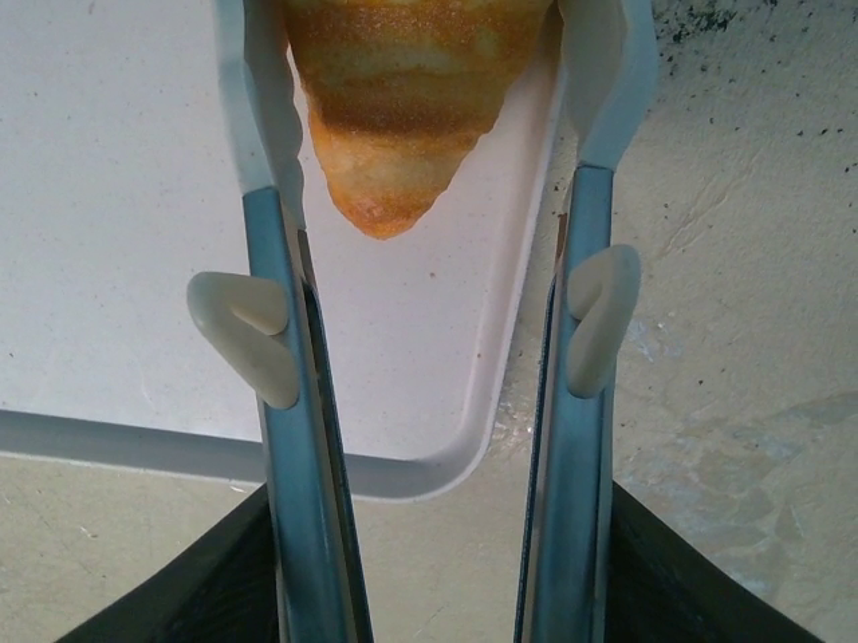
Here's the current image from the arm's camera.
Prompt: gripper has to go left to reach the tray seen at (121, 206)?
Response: Yes

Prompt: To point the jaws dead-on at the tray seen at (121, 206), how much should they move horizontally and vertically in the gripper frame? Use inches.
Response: Left: 4.0 inches / up: 1.1 inches

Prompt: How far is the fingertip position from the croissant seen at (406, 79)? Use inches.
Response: 3.4 inches

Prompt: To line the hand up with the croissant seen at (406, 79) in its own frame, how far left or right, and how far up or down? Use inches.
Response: Left: 0.3 inches / up: 2.6 inches

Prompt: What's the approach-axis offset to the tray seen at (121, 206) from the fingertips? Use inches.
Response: 3.7 inches

